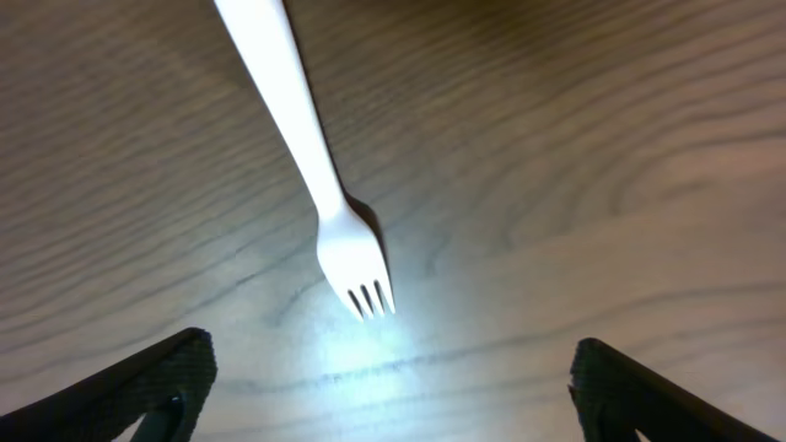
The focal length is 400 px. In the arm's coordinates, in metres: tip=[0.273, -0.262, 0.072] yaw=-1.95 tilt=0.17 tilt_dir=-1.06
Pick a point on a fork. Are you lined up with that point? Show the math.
Fork: pixel (350, 257)
Going straight down, the gripper lands at: (370, 246)
Gap right in the image ≈ -0.009 m
Gap up in the image ≈ -0.005 m
Image right, in the arm's axes = (cos(yaw), sin(yaw)) = (cos(-1.95), sin(-1.95)) = (-0.370, -0.929)
Image up, in the arm's axes = (-sin(yaw), cos(yaw)) = (0.929, -0.370)
Move = gap right × image right + gap up × image up = -0.009 × (-0.370, -0.929) + (-0.005) × (0.929, -0.370) = (-0.001, 0.010) m
New position = tip + move = (0.273, -0.262) + (-0.001, 0.010) = (0.272, -0.252) m
Length of the move = √((-0.001)² + 0.010²) = 0.010 m
Lined up (within 0.02 m)? 0.010 < 0.02, so yes
